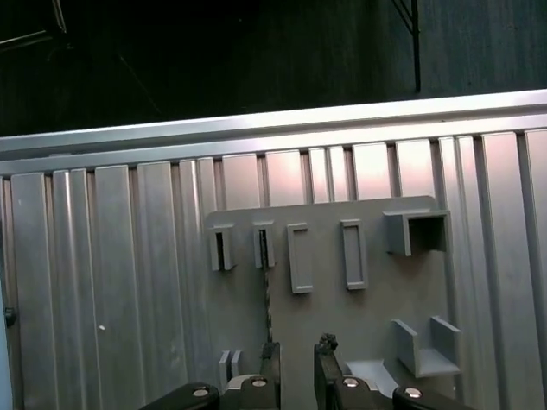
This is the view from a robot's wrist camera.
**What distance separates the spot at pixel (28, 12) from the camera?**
It's about 43.4 in away.

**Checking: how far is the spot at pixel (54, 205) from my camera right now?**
That's 12.4 in.

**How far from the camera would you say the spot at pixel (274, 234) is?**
It's 11.9 in away.

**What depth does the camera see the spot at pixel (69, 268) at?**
12.2 in.

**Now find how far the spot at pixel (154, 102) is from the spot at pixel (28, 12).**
About 19.1 in apart.

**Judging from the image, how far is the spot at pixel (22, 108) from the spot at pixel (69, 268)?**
About 45.9 in.

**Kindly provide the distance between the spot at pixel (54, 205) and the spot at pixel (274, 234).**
I'd say 8.1 in.

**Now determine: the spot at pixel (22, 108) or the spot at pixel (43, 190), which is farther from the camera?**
Looks like the spot at pixel (22, 108).

